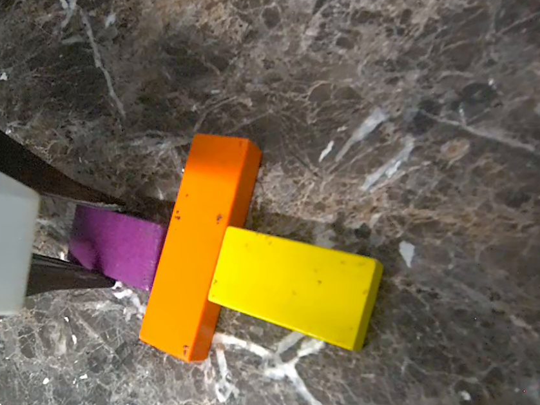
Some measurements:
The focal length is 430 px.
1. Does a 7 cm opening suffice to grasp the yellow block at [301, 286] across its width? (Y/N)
Y
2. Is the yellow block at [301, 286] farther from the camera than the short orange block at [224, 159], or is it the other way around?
That's the short orange block.
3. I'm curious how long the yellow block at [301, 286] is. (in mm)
I'd say 61 mm.
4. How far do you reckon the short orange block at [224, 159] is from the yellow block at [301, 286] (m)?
approx 0.061 m
